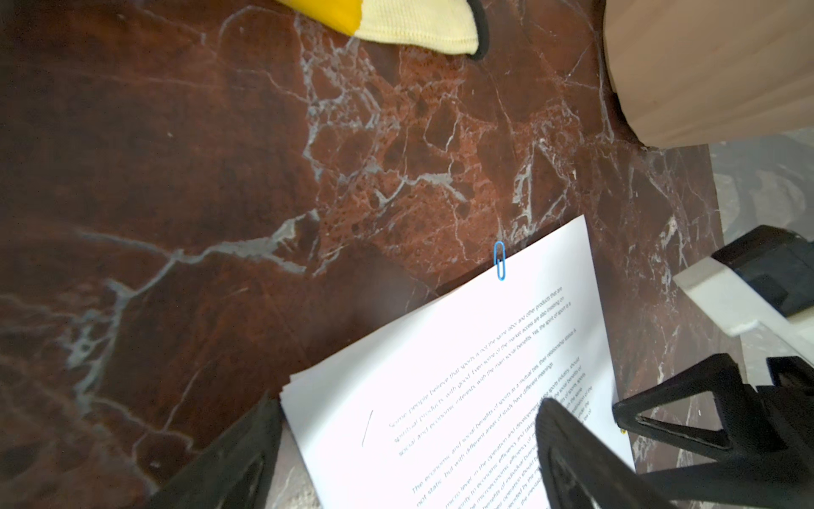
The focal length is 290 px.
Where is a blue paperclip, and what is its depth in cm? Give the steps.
Location: (500, 261)
Edge pixels: (500, 241), (500, 280)
Size in the image = 280 - 241 = 39 px
Physical size: about 2.1 cm
Depth = focal length * physical size / size in the image = 290 * 2.1 / 39 = 15.6 cm
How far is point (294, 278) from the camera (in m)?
0.106
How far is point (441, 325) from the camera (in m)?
0.138
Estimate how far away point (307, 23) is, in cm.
11.2
